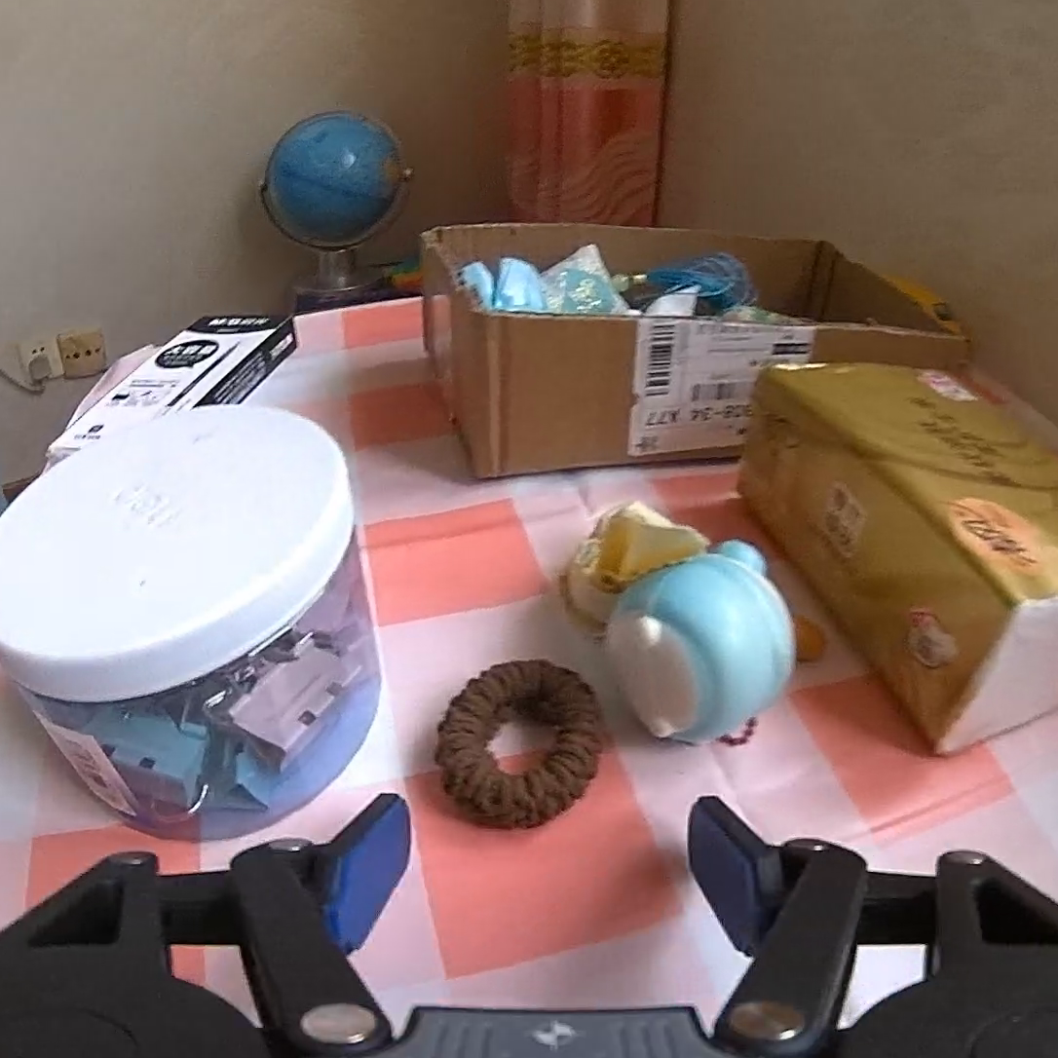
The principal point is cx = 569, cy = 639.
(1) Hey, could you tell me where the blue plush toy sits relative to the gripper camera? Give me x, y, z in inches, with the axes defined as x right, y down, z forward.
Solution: 1.3, 0.2, 6.5
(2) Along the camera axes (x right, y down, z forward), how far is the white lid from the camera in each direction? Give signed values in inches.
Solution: -3.0, -0.4, 5.1
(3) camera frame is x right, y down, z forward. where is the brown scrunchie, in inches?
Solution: -0.3, 1.2, 7.5
